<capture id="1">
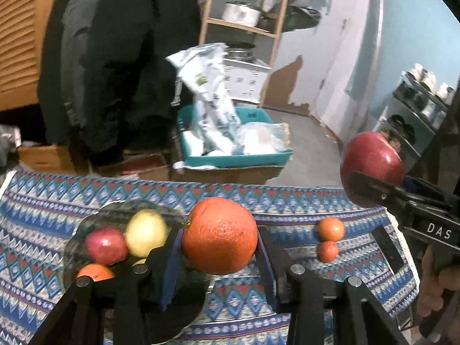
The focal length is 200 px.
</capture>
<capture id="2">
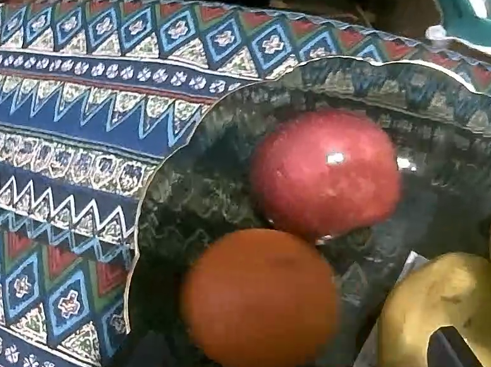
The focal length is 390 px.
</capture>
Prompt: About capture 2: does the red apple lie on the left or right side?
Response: Right.

